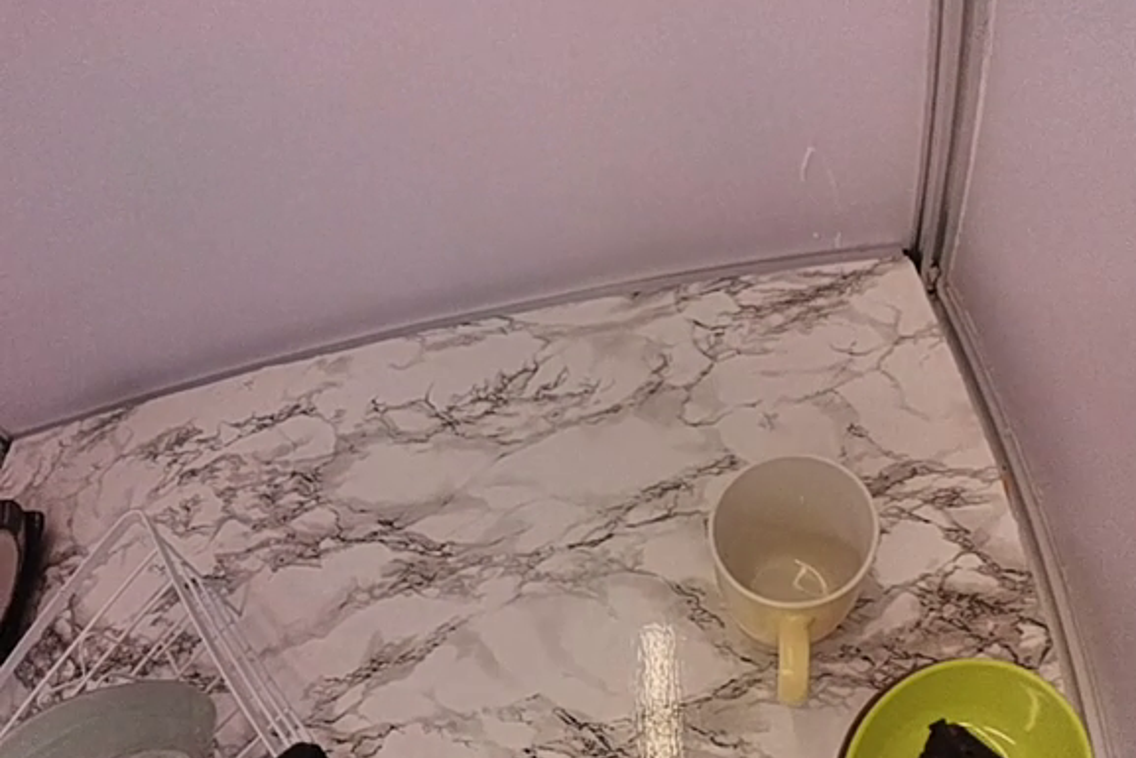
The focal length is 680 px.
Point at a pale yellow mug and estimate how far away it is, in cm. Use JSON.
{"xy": [794, 526], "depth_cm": 35.4}
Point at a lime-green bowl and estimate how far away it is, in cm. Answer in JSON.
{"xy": [1012, 709], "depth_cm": 25.7}
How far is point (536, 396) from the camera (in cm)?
51.4
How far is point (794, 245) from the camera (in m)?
0.551
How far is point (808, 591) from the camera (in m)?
0.385
